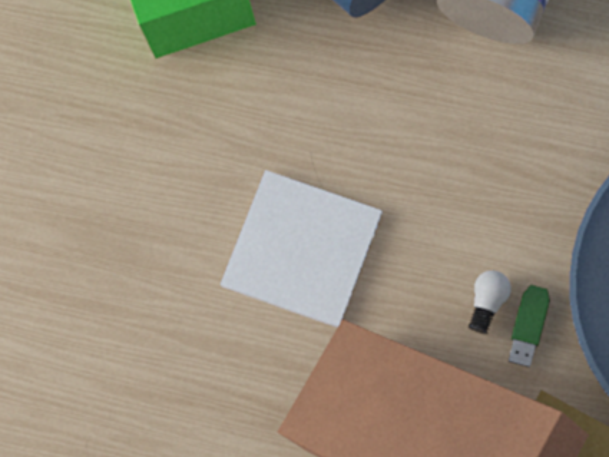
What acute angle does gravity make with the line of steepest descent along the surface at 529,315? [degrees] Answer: 90°
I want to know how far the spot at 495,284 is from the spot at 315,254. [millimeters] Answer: 99 millimeters
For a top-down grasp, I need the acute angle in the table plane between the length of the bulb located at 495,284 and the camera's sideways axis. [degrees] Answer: 69°
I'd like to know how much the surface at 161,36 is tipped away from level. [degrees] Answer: 90°
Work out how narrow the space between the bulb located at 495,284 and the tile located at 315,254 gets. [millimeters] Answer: 62 millimeters
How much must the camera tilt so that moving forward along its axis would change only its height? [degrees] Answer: 14°
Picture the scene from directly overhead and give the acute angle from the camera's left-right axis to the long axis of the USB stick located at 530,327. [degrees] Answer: 74°
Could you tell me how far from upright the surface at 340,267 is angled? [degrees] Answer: 90°
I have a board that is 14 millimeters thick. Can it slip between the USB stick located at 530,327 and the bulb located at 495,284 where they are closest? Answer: No
